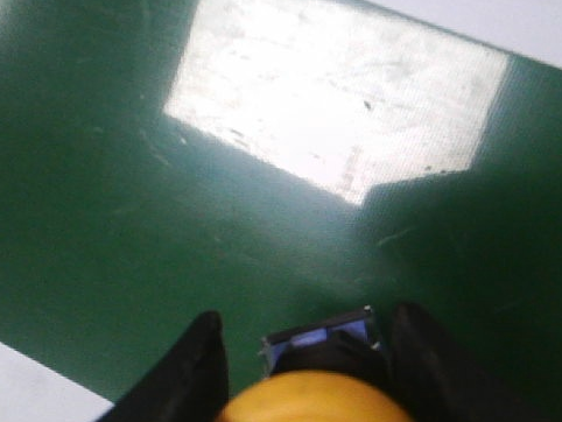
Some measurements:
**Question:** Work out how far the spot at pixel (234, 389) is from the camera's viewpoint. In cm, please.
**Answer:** 18.4 centimetres

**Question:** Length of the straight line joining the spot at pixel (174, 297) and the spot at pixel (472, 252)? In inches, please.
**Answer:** 3.7 inches

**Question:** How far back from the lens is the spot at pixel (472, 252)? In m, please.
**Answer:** 0.165 metres

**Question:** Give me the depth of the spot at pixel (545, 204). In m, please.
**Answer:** 0.160 metres

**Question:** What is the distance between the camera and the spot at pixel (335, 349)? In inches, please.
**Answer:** 4.0 inches

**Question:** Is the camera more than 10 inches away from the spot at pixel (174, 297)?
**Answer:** no

